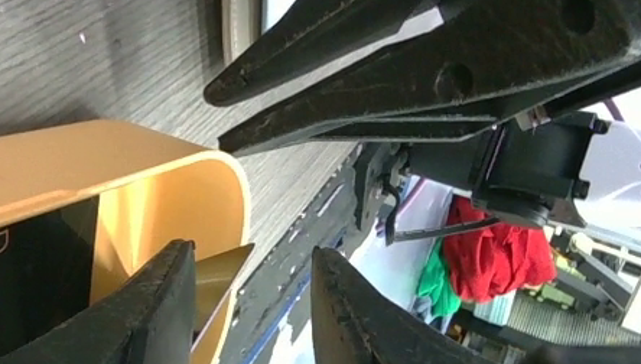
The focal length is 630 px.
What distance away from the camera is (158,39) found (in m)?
0.199

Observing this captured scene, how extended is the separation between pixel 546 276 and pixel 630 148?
59.8 centimetres

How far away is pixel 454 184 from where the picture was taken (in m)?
0.500

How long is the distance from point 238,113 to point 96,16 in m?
0.101

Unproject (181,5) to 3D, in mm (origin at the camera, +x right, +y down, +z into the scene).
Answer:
(-47, -59, 204)

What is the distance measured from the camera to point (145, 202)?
0.203 meters

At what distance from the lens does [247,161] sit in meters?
0.288

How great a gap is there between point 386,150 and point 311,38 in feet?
1.048

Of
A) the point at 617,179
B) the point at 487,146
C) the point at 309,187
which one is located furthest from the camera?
the point at 487,146

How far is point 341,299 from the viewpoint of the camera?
0.100 meters

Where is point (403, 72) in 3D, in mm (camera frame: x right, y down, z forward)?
(19, -25, 145)

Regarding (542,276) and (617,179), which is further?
(542,276)

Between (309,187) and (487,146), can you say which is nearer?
(309,187)

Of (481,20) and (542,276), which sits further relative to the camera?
(542,276)

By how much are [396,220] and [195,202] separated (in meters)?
0.385

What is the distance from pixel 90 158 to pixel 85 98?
4.2cm

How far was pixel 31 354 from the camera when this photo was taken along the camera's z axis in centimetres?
7.5

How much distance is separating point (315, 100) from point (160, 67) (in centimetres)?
7.0

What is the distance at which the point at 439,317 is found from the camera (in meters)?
1.024

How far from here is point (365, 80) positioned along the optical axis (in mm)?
152

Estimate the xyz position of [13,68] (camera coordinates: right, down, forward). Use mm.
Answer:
(-77, -28, 148)

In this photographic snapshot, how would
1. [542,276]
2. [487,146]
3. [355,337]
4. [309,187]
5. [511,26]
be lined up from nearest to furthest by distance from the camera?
[355,337] → [511,26] → [309,187] → [487,146] → [542,276]

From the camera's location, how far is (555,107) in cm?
18.1
